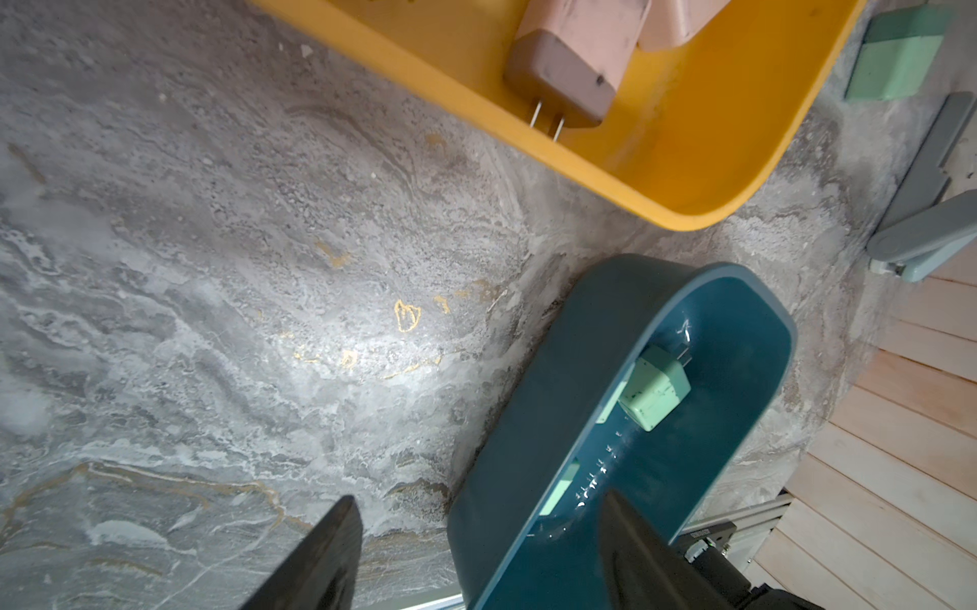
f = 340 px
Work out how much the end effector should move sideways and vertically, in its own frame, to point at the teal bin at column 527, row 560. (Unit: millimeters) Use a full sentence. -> The in-plane displacement from the gripper axis to the teal bin at column 527, row 560 amounts to 37 mm right and 200 mm down.
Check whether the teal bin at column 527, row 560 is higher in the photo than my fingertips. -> No.
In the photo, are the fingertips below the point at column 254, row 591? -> No.
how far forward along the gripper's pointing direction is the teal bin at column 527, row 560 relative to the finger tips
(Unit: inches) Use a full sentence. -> The approach depth from the fingertips to the teal bin at column 527, row 560 is about 3.7 in.
